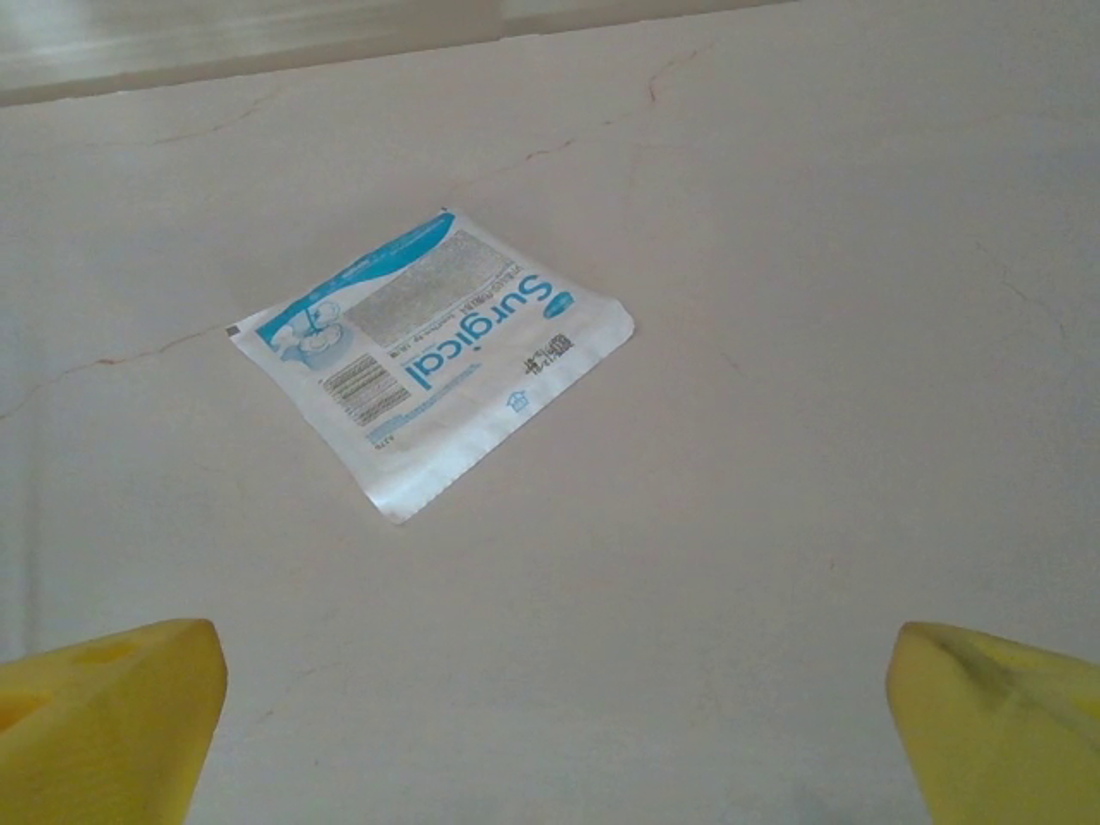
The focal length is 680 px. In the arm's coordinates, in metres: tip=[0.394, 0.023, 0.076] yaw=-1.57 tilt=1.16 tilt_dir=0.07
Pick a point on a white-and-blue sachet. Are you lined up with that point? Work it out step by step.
White-and-blue sachet: at (430, 351)
Spot straight below the gripper: (599, 759)
Offset right in the picture ~ -0.051 m
Offset up in the picture ~ 0.122 m
Picture right, in the arm's axes = (cos(yaw), sin(yaw)) = (cos(-1.57), sin(-1.57)) = (0.001, -1.000)
Picture up, in the arm's axes = (-sin(yaw), cos(yaw)) = (1.000, 0.001)
Move = offset right * picture right + offset up * picture up = -0.051 * (0.001, -1.000) + 0.122 * (1.000, 0.001) = (0.122, 0.051) m
Target = tip + move = (0.394, 0.023) + (0.122, 0.051) = (0.516, 0.074) m
Distance to move = sqrt(0.122**2 + 0.051**2) = 0.132 m
Lined up (within 0.02 m)? 0.132 >= 0.02, so no
